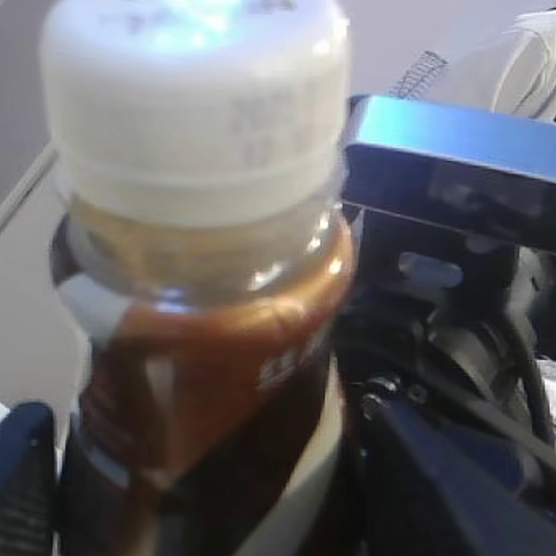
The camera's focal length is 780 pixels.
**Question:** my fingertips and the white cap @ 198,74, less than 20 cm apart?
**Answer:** yes

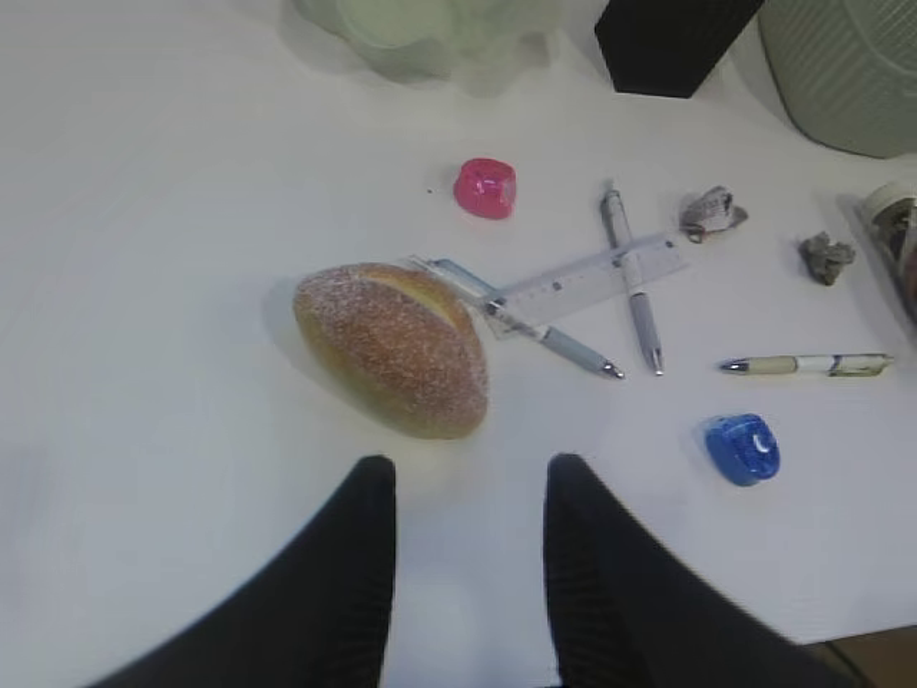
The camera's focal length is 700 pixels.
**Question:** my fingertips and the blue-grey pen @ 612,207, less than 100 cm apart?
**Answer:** yes

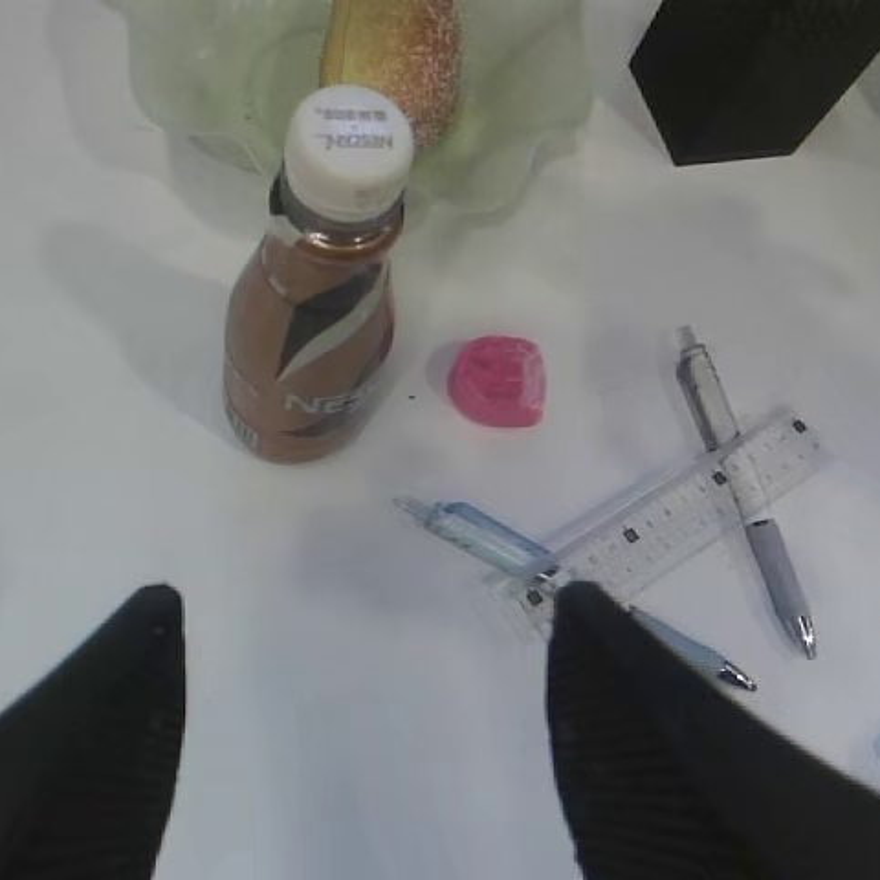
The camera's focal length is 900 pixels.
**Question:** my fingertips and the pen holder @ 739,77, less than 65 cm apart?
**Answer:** yes

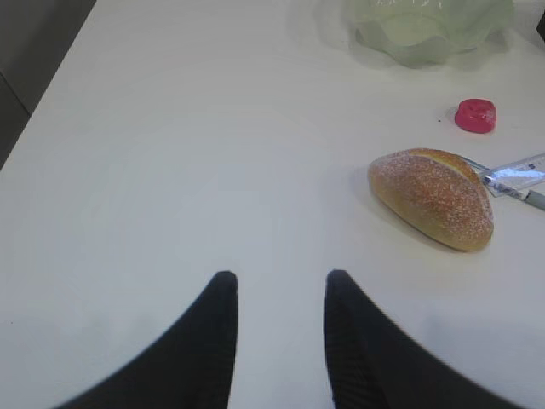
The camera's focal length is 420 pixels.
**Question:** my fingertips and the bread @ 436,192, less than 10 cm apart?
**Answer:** no

